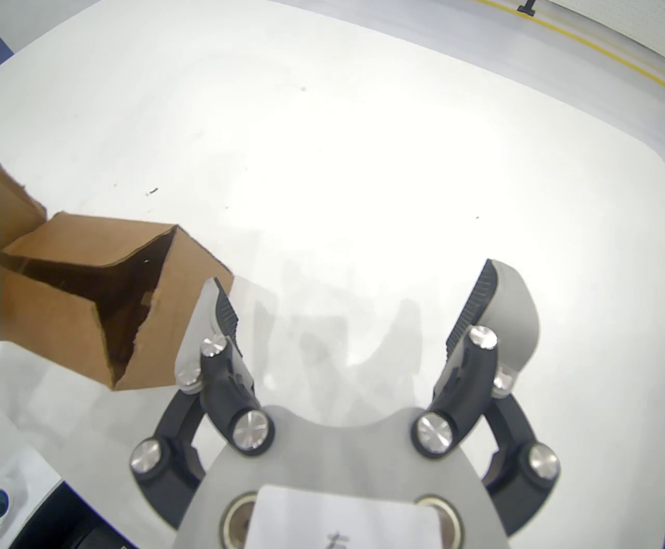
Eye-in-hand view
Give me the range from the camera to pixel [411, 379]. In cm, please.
17.9
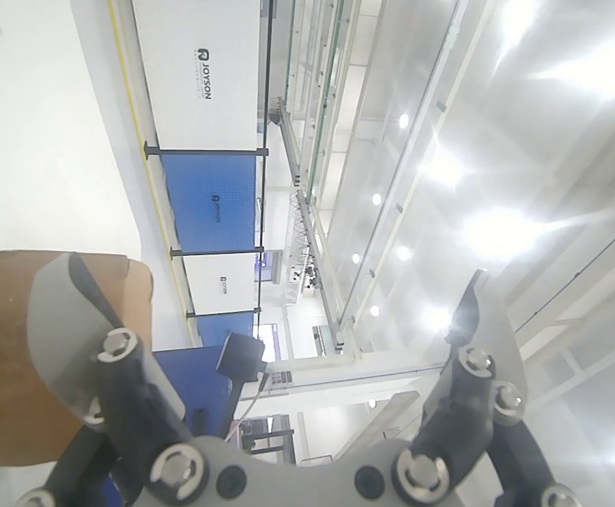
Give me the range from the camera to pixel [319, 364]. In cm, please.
585.3
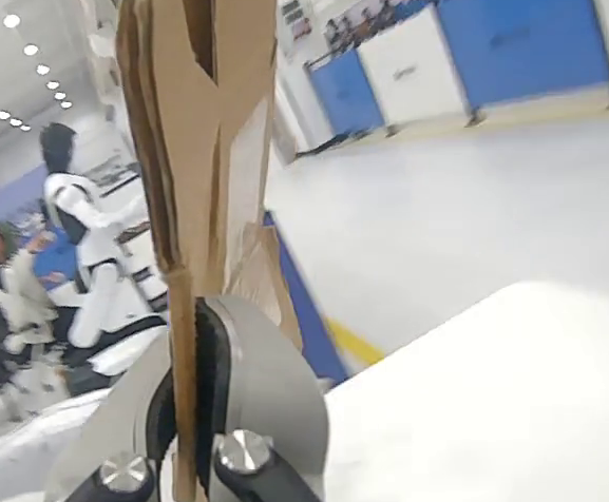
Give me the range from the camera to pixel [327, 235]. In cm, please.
412.0
